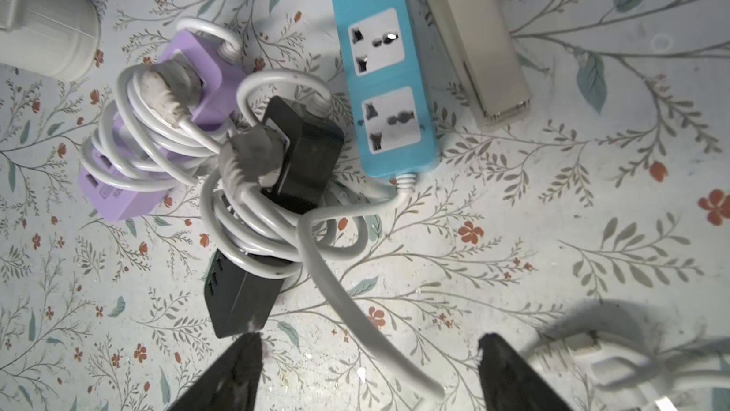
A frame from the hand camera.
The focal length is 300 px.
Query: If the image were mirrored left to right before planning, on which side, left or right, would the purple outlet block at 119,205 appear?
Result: right
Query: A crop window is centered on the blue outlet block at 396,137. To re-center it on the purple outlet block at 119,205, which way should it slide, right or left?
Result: left
